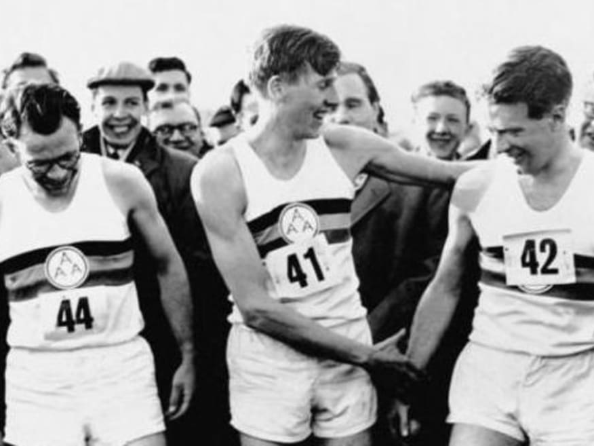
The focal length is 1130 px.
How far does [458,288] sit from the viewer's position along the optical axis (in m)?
4.80

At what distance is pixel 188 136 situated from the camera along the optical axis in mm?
7769

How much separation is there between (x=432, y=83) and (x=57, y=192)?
2.86 m

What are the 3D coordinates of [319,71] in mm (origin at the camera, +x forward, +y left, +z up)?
(4753, -92, 634)

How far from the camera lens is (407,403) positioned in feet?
15.9

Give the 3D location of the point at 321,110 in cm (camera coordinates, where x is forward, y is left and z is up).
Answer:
(475, -10, 47)

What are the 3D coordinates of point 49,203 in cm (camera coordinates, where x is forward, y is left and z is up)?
(474, 103, 8)

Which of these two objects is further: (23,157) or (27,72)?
(27,72)

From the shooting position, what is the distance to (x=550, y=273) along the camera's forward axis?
439cm

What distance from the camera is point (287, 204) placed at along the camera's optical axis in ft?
15.4

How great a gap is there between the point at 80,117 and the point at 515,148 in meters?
1.84

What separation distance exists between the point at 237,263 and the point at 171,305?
43cm

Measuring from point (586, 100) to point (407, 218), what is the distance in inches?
44.2

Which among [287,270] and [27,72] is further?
[27,72]

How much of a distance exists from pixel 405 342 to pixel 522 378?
1.03 metres

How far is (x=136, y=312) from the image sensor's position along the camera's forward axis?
4.80 meters

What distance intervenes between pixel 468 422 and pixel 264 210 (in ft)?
3.92

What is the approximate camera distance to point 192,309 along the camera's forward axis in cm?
498

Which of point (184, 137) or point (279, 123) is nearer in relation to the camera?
point (279, 123)

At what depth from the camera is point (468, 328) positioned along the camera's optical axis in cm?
523

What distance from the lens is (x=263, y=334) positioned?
4.81m
